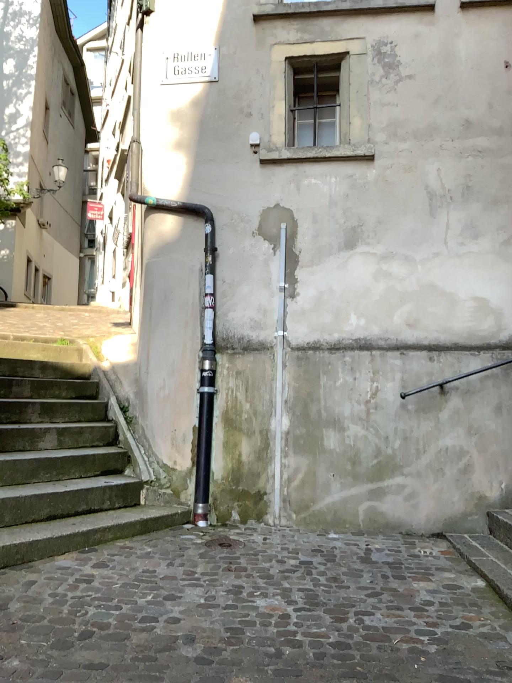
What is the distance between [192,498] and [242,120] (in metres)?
3.03

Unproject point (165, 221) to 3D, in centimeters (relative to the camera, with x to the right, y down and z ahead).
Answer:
(-77, -98, 478)

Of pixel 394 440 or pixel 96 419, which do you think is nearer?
pixel 394 440

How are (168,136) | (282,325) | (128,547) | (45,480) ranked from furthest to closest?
(168,136) > (282,325) > (45,480) > (128,547)

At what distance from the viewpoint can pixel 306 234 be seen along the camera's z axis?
4.54 m

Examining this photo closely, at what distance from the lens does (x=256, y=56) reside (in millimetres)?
4754

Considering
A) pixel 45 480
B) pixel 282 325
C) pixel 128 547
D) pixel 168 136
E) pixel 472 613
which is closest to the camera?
pixel 472 613

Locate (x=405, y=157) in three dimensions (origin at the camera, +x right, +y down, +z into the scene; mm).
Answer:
(1172, -1439, 4531)

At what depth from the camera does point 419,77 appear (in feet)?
15.0

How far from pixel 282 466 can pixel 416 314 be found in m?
1.51

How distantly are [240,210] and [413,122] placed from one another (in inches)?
60.5

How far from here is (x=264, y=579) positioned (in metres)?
2.99

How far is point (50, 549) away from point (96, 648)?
1.20 meters

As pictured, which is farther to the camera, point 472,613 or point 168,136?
point 168,136

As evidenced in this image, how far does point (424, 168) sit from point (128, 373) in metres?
2.94

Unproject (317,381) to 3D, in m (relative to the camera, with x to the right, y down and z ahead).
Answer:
(0.45, 0.31, 4.28)

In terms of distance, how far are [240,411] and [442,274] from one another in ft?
6.09

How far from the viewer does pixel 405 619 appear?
2.54 meters

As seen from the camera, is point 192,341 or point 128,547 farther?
point 192,341

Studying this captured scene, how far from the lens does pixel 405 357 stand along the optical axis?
425 centimetres

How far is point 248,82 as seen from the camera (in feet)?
15.5

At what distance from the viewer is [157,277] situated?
15.4ft

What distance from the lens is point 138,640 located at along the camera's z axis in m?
2.32
